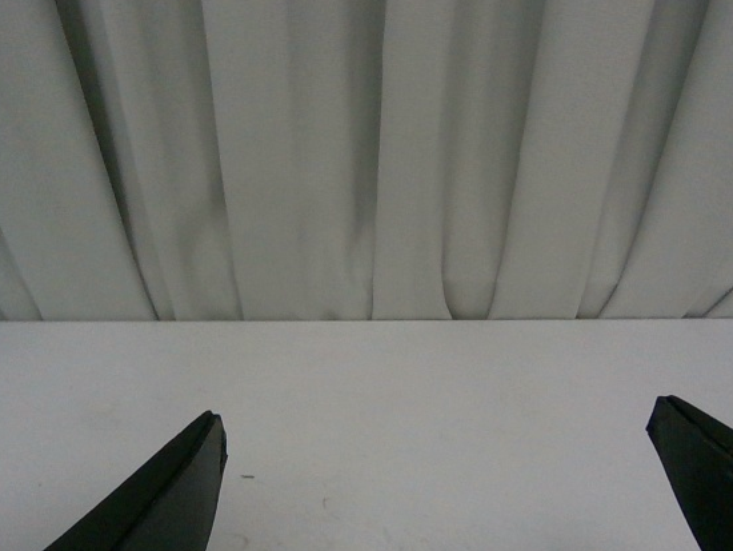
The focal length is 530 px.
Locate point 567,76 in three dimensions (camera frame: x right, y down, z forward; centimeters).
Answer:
(15.9, -15.8, 42.3)

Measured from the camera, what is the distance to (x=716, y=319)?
0.592 metres

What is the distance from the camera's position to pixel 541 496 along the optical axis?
386 mm

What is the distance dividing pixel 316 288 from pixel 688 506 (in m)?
0.494

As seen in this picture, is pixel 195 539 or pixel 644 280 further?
pixel 644 280

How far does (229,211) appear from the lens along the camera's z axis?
20.00 inches

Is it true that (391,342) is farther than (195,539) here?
Yes

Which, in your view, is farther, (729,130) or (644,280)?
(644,280)

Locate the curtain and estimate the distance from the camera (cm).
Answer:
[372,143], 48.3 cm

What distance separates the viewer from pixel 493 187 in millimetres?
500

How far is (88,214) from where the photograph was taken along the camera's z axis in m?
0.515

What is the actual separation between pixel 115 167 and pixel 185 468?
0.491m

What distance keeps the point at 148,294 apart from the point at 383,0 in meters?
0.385

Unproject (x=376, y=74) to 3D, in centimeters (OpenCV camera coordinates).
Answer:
(0.8, -16.9, 45.1)

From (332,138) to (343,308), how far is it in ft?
0.638

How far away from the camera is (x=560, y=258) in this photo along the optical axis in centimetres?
52.6

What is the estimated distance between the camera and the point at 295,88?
17.57 inches

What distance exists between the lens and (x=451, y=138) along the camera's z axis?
18.36 inches
